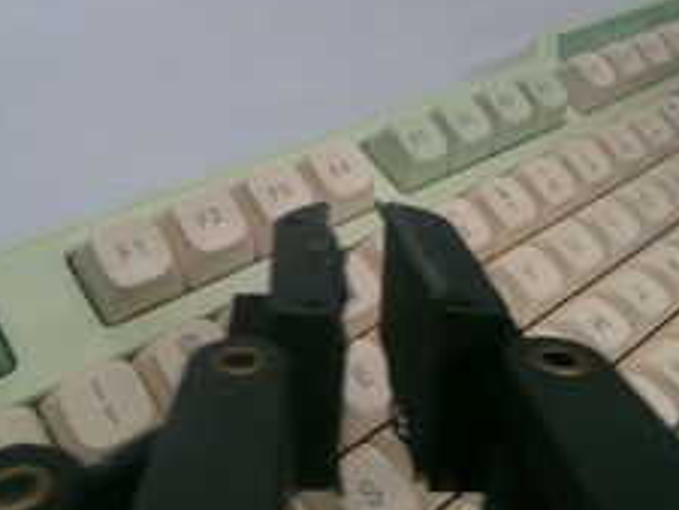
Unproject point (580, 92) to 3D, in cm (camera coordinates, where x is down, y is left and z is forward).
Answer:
(-5.4, -7.9, 22.2)

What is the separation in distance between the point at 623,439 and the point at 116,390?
0.276ft

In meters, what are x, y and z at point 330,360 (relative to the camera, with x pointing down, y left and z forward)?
(0.013, 0.001, 0.078)

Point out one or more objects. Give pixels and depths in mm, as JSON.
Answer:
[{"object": "keyboard", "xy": [583, 206], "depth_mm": 194}]

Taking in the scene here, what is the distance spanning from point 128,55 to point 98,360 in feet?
0.478

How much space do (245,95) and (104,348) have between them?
13.3 centimetres

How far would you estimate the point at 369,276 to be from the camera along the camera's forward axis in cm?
14.1

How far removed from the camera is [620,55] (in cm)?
23.5

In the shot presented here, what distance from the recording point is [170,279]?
0.133 meters

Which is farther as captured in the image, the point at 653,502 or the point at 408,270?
the point at 408,270

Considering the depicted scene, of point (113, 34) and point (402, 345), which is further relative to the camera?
point (113, 34)

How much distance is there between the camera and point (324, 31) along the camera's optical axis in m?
0.273

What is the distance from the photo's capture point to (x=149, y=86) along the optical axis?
22.4 centimetres

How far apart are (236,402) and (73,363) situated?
70 mm

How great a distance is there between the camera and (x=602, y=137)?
0.205 m

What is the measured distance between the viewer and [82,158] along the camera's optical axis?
0.195m

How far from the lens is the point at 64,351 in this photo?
0.123m

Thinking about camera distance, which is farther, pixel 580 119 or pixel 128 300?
pixel 580 119
